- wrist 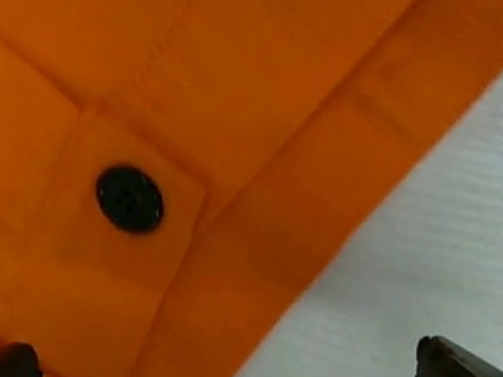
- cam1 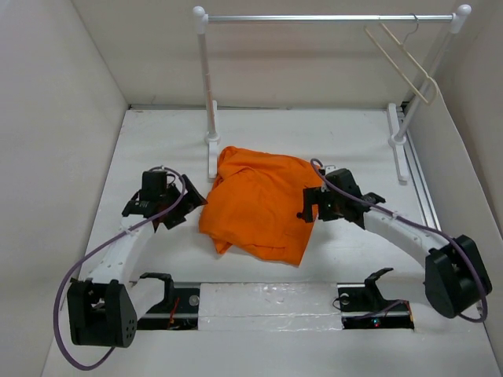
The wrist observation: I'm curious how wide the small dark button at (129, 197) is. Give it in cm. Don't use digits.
Two centimetres

